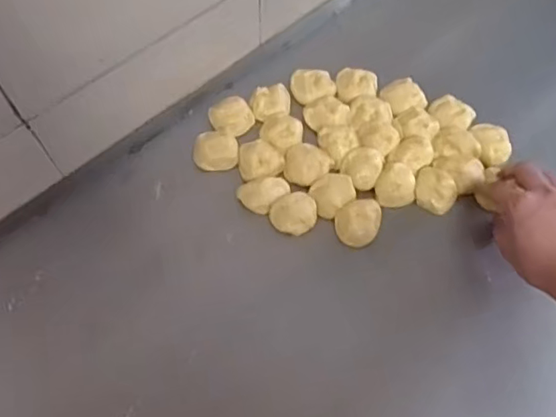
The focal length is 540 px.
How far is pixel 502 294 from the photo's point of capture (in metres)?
0.58

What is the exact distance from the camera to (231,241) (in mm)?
612

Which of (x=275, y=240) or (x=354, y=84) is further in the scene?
(x=354, y=84)

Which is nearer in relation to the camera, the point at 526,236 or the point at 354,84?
the point at 526,236

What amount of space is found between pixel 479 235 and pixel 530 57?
330mm

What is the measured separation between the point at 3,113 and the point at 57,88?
0.06 meters

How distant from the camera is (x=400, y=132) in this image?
656 mm

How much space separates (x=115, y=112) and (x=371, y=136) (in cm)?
29.9

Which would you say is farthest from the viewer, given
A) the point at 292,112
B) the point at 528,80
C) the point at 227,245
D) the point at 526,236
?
the point at 528,80

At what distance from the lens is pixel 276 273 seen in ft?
1.95

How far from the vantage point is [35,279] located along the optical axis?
1.936ft

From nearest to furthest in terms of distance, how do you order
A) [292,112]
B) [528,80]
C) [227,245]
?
1. [227,245]
2. [292,112]
3. [528,80]

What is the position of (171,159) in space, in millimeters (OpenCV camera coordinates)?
(-129, -60, 657)

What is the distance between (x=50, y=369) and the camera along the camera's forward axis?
0.55m

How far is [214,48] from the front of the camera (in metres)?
0.64

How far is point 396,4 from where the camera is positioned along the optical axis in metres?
0.81

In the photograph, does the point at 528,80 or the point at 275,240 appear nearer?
the point at 275,240

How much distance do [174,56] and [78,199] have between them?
20.3cm

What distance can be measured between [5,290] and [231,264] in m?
0.24

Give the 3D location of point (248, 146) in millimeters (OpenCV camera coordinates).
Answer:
(-35, -74, 641)

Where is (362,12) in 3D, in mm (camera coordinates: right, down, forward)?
(124, -287, 790)

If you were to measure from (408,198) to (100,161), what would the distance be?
1.222 feet

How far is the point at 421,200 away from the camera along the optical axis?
619 millimetres
